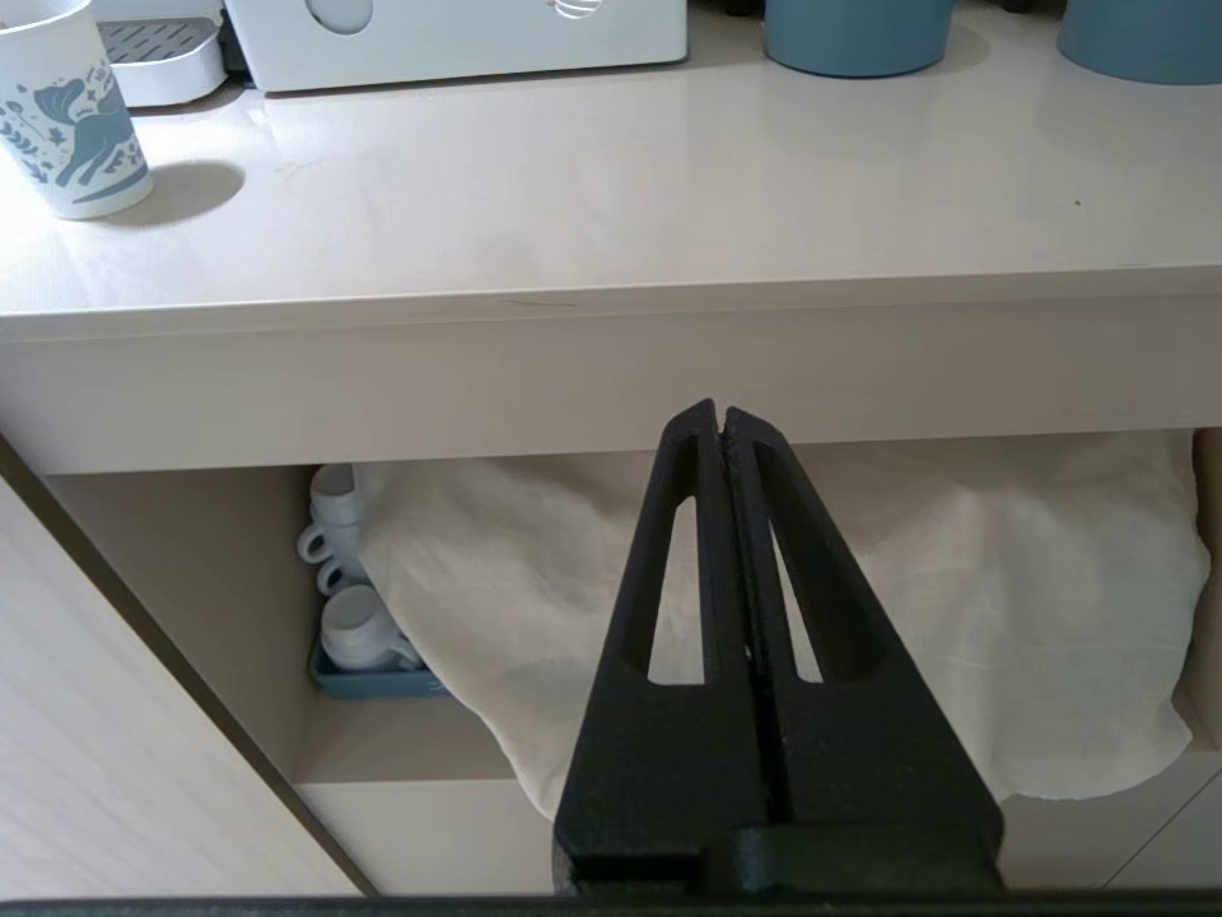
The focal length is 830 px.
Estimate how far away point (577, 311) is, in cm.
36.3
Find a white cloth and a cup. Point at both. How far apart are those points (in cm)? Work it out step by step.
White cloth: pixel (1024, 543), depth ≈ 64.4 cm
Cup: pixel (362, 638), depth ≈ 73.4 cm
Offset across the image ≈ 55.4 cm
Depth offset = 73.4 − 64.4 = 9.0 cm
Total distance = √(offset across the image² + depth offset²) = √(55.4² + 9.0²) = 56.1 cm
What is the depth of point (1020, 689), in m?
0.685
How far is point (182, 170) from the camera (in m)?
0.459
